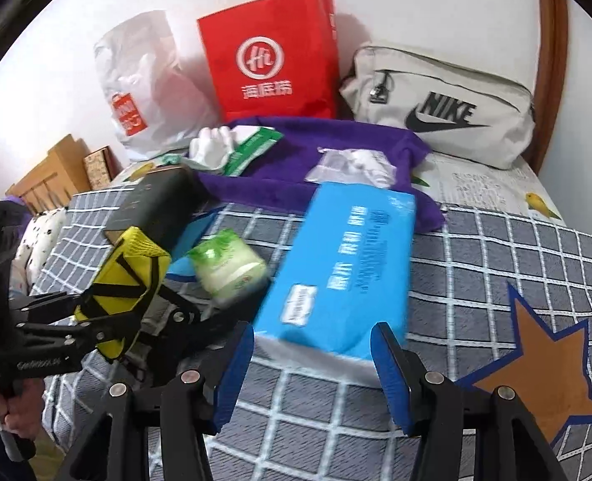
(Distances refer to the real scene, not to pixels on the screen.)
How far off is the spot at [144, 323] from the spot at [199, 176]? about 193mm
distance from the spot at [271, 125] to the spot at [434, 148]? about 291mm
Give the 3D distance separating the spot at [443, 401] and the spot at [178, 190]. about 317mm
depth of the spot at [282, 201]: about 287mm
